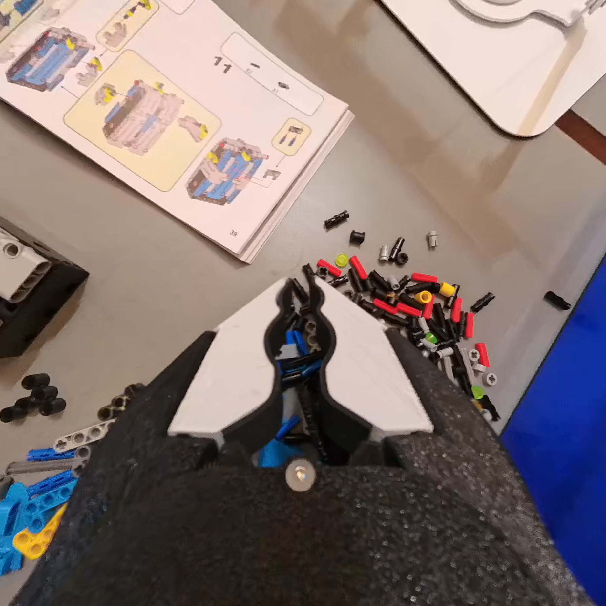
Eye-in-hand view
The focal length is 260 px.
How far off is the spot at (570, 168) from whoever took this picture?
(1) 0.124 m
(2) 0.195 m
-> 2
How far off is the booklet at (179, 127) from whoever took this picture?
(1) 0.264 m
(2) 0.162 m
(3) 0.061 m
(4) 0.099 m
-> 2
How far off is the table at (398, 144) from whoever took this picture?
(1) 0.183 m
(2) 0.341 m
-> 1
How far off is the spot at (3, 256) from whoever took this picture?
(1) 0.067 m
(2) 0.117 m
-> 2
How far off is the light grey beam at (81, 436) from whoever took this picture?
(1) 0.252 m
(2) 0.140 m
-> 2
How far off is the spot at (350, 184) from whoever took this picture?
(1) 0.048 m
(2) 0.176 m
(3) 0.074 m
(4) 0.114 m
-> 2
